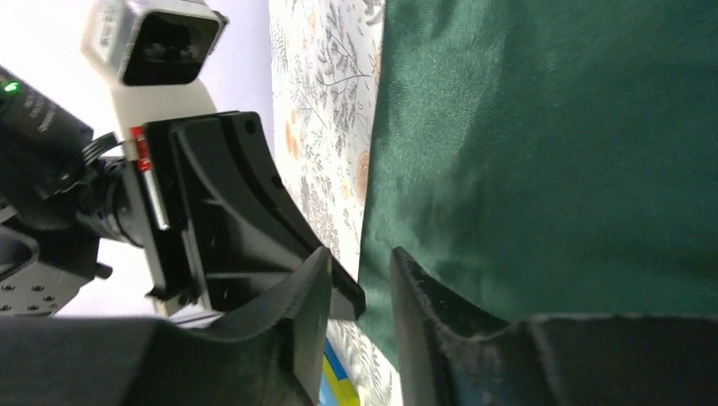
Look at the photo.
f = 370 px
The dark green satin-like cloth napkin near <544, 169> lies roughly 8 cm from the fingertips.
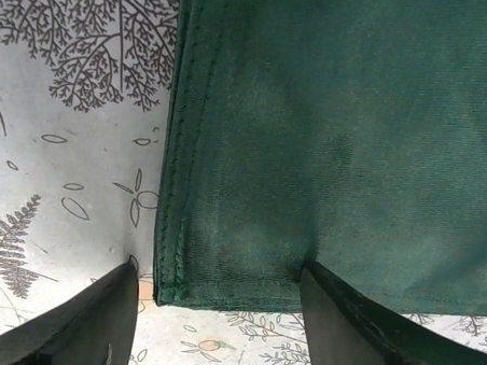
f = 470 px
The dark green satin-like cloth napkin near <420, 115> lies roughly 7 cm from the fingertips.
